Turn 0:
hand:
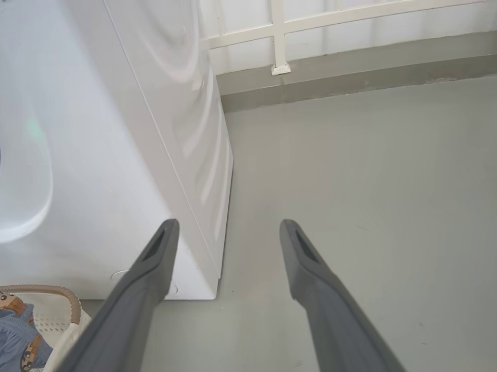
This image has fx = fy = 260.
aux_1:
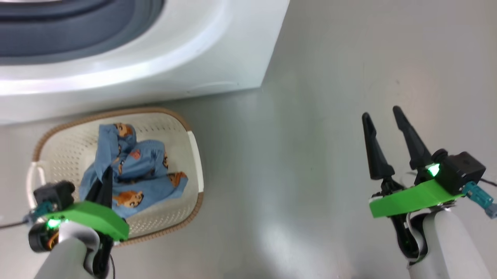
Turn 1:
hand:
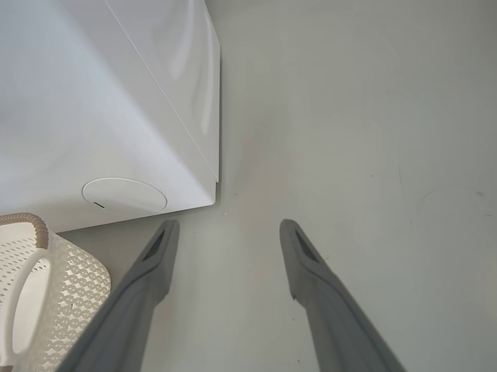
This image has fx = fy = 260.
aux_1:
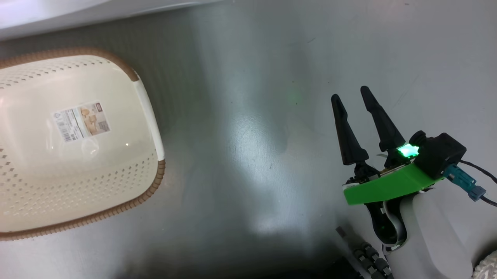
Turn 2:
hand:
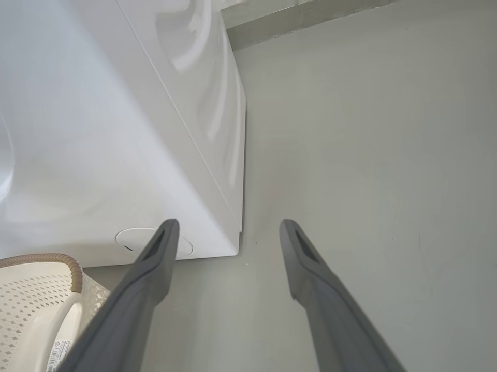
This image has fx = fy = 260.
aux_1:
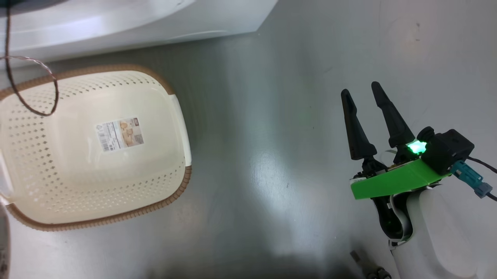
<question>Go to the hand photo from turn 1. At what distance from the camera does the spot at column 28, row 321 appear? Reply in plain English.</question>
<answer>The spot at column 28, row 321 lies at roughly 35 cm from the camera.</answer>
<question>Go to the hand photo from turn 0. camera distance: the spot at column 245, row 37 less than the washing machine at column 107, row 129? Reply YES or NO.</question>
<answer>NO</answer>
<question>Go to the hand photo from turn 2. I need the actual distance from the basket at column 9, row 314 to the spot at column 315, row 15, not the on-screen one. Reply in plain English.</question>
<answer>The vector from the basket at column 9, row 314 to the spot at column 315, row 15 has a length of 96 cm.</answer>
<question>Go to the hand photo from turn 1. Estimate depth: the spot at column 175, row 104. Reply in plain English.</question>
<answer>The camera sees the spot at column 175, row 104 at a depth of 25 cm.</answer>
